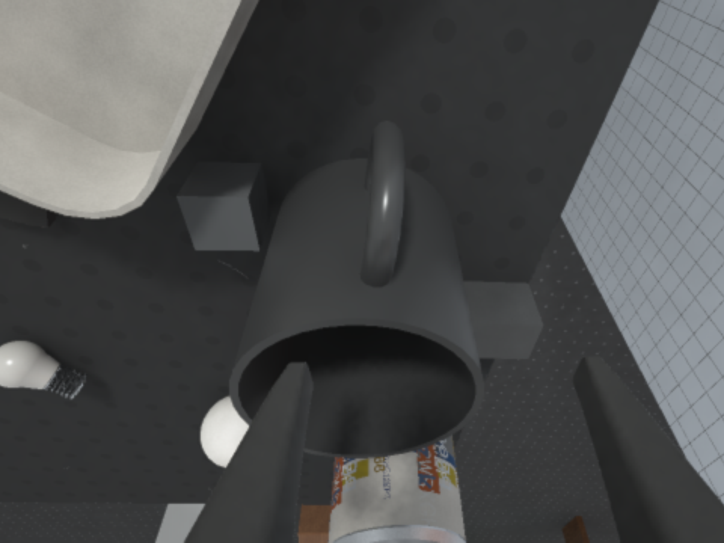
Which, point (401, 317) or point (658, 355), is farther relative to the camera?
point (658, 355)

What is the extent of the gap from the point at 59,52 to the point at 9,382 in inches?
7.79

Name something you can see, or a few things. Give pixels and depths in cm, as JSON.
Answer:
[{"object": "bulb", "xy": [32, 370], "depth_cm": 27.9}, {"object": "block", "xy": [503, 319], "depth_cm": 22.5}, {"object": "can", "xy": [397, 498], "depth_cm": 22.1}, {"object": "ball", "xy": [222, 432], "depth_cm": 29.2}]

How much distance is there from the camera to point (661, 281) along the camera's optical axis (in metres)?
0.61

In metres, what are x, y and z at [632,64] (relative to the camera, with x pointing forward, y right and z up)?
(0.715, 0.467, 0.356)

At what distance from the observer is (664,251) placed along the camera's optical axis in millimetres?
605

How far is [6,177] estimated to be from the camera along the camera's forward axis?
6.39 inches

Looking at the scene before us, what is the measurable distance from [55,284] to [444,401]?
21.9 cm

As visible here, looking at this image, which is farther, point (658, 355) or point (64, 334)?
point (658, 355)

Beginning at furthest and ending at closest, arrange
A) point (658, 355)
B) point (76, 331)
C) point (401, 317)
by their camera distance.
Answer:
point (658, 355), point (76, 331), point (401, 317)

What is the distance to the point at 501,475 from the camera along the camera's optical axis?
7.564 feet

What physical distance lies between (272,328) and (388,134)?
0.224ft

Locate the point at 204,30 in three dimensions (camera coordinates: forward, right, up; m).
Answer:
(0.164, -0.055, 0.086)

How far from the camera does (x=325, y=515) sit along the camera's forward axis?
183.2cm

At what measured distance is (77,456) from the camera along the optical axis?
1.298 feet

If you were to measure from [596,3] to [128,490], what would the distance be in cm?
52.0

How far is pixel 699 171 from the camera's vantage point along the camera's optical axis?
0.55 m

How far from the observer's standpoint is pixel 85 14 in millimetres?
163
